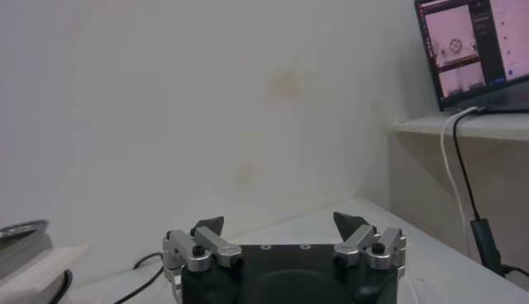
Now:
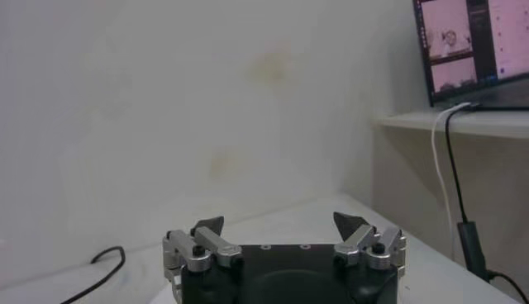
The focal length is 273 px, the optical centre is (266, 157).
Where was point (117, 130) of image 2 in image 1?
[152, 149]
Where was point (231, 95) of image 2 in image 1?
[251, 111]
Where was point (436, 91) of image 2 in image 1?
[445, 96]
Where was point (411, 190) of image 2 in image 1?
[427, 192]
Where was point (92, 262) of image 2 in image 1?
[134, 267]
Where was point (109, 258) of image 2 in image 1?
[151, 264]
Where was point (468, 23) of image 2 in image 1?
[472, 30]
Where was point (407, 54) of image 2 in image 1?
[415, 63]
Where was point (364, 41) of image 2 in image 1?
[373, 53]
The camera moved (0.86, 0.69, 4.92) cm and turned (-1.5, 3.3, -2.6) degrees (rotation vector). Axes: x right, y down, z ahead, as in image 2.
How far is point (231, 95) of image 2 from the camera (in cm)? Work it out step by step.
Match in image 1: (251, 111)
Lens distortion: small
Corrected for the turn = (251, 111) rotated by (1.5, -3.3, 2.6) degrees = (237, 102)
Disparity in y = 102 - 95 = 7 px, too small to triangulate
Depth ≈ 58.6 cm
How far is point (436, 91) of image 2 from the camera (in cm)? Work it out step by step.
Match in image 1: (445, 96)
Lens distortion: small
Corrected for the turn = (445, 96) rotated by (1.5, -3.3, 2.6) degrees = (427, 98)
Disparity in x = 427 - 436 = -9 px, too small to triangulate
Depth ≈ 58.3 cm
